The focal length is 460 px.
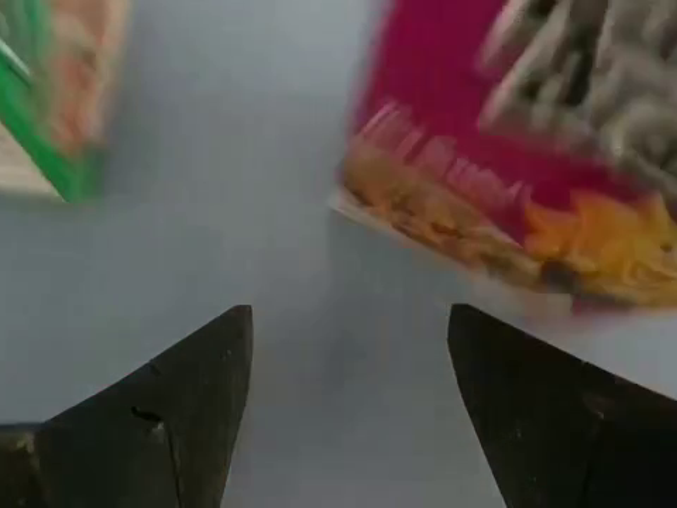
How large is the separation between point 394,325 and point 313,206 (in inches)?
1.63

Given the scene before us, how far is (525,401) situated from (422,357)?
0.049 meters

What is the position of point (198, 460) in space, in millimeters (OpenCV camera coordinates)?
(-21, 31, 68)

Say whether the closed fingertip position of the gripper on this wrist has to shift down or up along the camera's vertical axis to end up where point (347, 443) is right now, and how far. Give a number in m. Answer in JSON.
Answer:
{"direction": "down", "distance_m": 0.029}

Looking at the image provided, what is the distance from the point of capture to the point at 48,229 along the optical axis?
121 millimetres

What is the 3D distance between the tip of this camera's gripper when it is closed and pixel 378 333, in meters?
0.019

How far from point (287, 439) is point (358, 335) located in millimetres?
33

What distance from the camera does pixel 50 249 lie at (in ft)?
0.392

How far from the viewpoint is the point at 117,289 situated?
119 mm

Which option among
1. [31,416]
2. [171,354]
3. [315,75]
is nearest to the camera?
[171,354]

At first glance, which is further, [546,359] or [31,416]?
[31,416]

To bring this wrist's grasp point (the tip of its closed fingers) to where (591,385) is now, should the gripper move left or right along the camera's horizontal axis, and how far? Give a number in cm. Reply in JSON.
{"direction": "right", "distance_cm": 3.2}

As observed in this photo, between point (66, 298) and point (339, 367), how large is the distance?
7.4 cm

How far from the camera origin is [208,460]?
72 mm

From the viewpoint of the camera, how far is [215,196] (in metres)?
0.132

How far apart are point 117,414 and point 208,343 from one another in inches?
0.98

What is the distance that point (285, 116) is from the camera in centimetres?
14.5

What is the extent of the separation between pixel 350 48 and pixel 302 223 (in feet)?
0.220

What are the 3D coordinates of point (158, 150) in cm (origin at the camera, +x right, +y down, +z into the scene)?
(-5.3, -3.1, 13.4)

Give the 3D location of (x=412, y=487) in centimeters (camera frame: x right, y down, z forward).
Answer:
(1.8, 5.9, 11.6)

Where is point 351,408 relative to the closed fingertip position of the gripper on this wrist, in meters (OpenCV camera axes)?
(-0.002, 0.021, 0.011)

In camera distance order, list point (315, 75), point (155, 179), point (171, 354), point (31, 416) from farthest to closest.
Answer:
point (315, 75) > point (155, 179) > point (31, 416) > point (171, 354)

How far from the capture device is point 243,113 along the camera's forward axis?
0.468 feet

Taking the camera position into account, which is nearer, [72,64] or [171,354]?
[171,354]

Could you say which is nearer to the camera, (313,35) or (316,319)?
(316,319)

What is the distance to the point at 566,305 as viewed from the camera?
13.9 cm

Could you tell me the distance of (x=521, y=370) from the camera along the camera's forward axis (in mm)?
80
